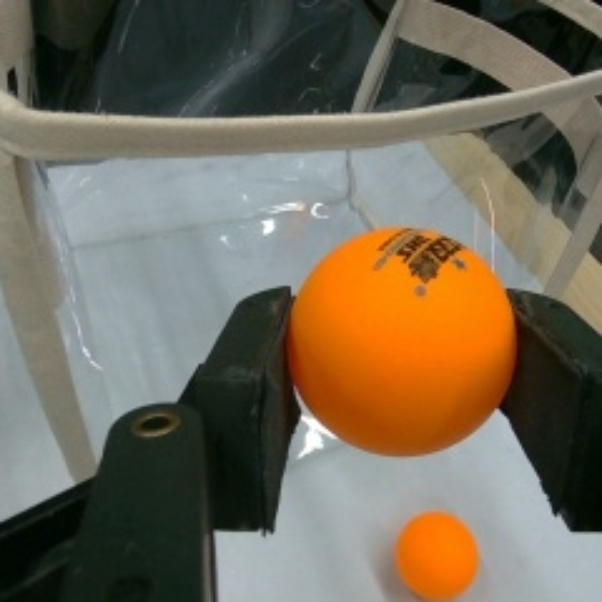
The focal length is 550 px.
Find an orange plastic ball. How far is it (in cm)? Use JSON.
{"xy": [437, 553], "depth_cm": 25.5}
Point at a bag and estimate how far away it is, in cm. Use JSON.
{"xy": [221, 131], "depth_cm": 12.7}
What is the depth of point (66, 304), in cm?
15.5
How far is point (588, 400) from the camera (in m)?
0.065
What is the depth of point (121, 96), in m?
0.280
